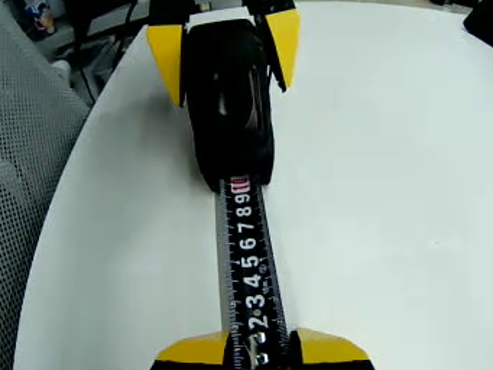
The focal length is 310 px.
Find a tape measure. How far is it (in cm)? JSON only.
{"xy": [259, 333], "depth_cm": 12.1}
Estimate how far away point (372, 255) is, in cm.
14.7
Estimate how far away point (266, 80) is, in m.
0.156
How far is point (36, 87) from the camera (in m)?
0.219
